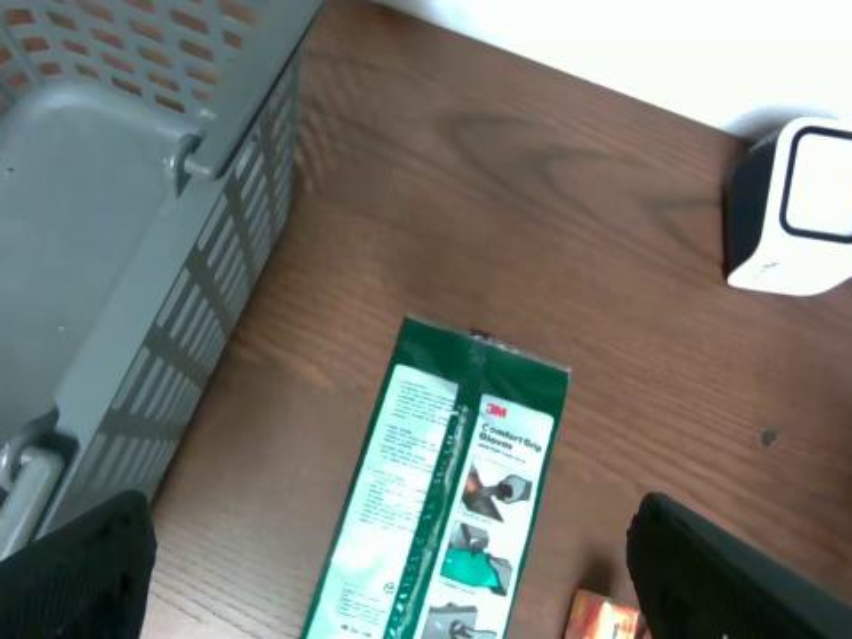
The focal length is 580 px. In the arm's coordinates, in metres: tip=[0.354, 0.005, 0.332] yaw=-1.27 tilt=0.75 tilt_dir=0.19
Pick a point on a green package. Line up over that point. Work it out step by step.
Green package: at (428, 551)
Spot straight below the gripper: (332, 496)
Offset right in the picture ≈ 0.068 m
Offset up in the picture ≈ -0.036 m
Picture right, in the arm's axes = (cos(yaw), sin(yaw)) = (cos(-1.27), sin(-1.27)) = (0.296, -0.955)
Picture up, in the arm's axes = (-sin(yaw), cos(yaw)) = (0.955, 0.296)
Move = offset right × picture right + offset up × picture up = 0.068 × (0.296, -0.955) + (-0.036) × (0.955, 0.296) = (-0.014, -0.076) m
Goal = tip + move = (0.354, 0.005) + (-0.014, -0.076) = (0.340, -0.071) m
Distance to move = √((-0.014)² + (-0.076)²) = 0.077 m
Lined up already (within 0.02 m)? 0.077 ≥ 0.02, so no
